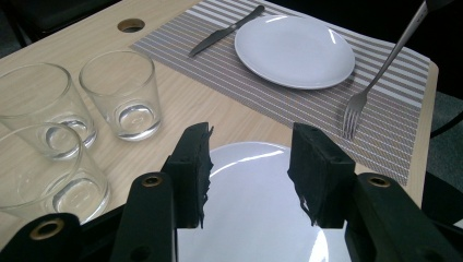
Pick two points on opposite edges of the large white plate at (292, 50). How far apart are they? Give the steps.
Actual size: about 19.7 cm
Opposite edges: (236, 47), (354, 57)
Apparent size = sqrt((354 - 236)^2 + (57 - 47)^2) = 118 px
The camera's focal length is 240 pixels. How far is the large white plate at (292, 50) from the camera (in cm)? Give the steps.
Depth = focal length * actual size / apparent size = 240 * 19.7 / 118 = 40.1 cm
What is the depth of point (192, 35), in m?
0.433
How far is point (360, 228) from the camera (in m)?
0.068
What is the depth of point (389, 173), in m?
0.288
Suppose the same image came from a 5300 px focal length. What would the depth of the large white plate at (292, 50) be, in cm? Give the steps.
Depth = focal length * actual size / apparent size = 5300 * 19.7 / 118 = 884.8 cm
